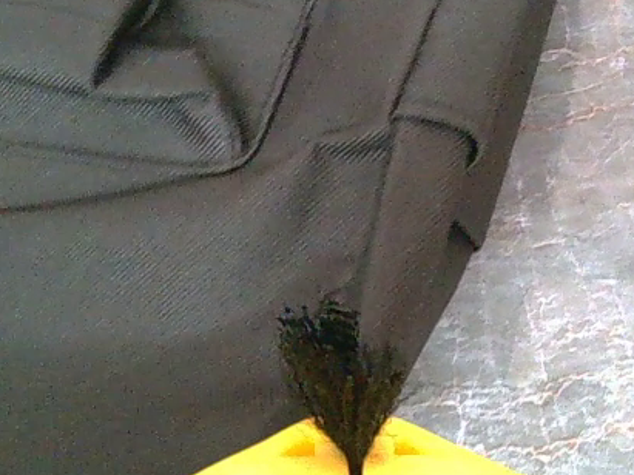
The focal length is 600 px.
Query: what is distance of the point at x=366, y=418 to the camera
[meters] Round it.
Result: 0.08 m
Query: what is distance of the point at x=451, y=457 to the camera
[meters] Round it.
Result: 0.08 m
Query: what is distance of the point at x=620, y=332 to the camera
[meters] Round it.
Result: 0.21 m
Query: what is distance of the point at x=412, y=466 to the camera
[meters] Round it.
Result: 0.07 m
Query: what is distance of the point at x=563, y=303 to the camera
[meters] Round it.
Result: 0.22 m
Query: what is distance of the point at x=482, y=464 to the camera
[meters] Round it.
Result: 0.08 m
